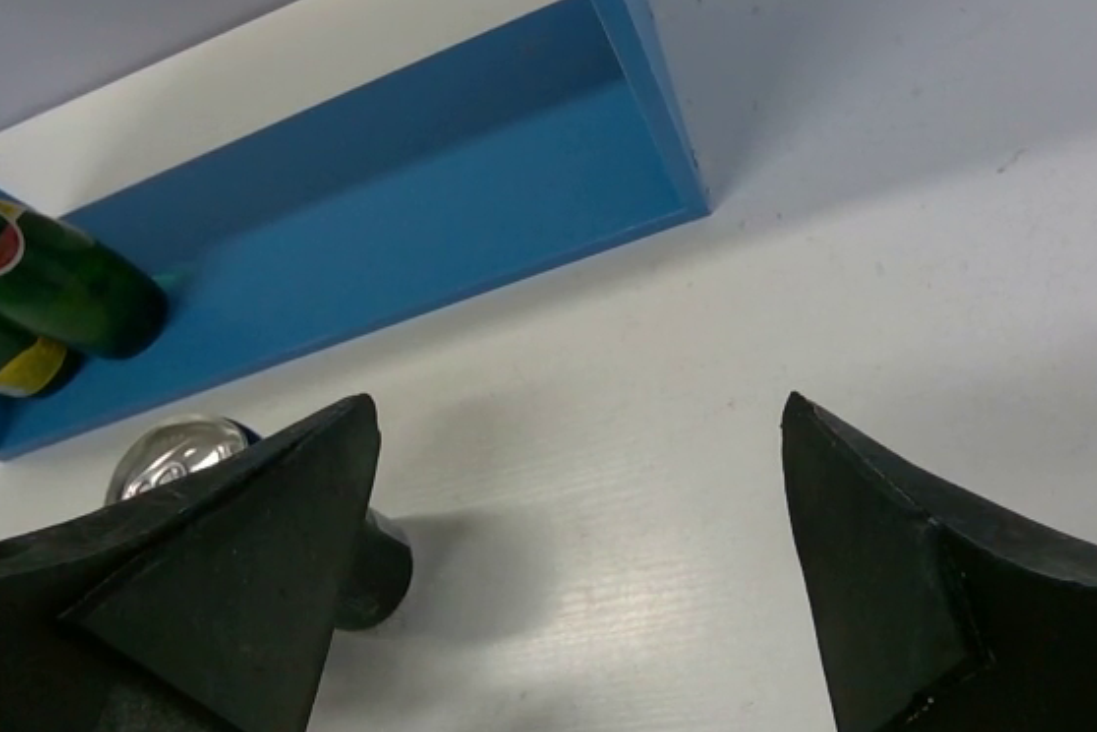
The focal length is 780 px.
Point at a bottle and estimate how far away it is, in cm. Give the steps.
Location: (26, 262)
Edges: (27, 327), (76, 229)
Size in pixels = √((76 − 27)² + (327 − 229)²) = 110 px
True size ≈ 6.5 cm
Distance from the camera = focal length × true size ÷ size in pixels = 780 × 6.5 ÷ 110 = 46.1 cm
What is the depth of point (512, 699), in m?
0.344
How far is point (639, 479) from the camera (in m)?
0.367
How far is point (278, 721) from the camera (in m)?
0.106
